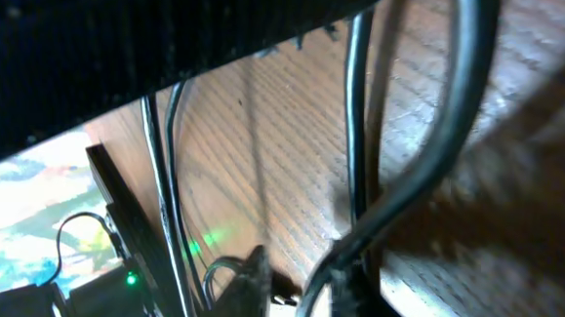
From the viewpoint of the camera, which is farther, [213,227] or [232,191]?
[213,227]

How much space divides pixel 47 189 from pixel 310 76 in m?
1.065

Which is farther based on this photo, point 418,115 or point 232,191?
point 232,191

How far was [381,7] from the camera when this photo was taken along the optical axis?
2.63 inches

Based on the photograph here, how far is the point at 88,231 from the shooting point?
106.2cm

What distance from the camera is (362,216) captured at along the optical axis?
0.275ft

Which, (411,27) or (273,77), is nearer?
(411,27)

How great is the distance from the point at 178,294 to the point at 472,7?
32.9cm

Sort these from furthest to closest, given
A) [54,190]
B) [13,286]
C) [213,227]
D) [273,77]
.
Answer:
[13,286] → [54,190] → [213,227] → [273,77]

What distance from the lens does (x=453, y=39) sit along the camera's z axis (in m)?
0.058

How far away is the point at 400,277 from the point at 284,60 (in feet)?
0.232

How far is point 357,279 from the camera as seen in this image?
7.2 centimetres

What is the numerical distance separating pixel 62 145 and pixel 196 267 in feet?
2.625

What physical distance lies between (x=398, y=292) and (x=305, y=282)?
0.149 feet

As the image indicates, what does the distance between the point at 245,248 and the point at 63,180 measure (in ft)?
3.190

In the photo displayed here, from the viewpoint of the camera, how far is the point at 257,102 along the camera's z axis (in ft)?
0.371

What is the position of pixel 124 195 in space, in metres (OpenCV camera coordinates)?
(-0.189, 0.044, 0.382)

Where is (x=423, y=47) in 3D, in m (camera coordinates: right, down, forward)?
(0.028, -0.022, 0.062)

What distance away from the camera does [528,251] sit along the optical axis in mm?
59

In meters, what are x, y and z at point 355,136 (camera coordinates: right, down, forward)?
(0.019, -0.006, 0.080)

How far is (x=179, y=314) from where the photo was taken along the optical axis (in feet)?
0.977

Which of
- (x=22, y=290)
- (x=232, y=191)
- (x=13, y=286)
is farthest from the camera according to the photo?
(x=13, y=286)

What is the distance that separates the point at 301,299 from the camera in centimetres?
12.8
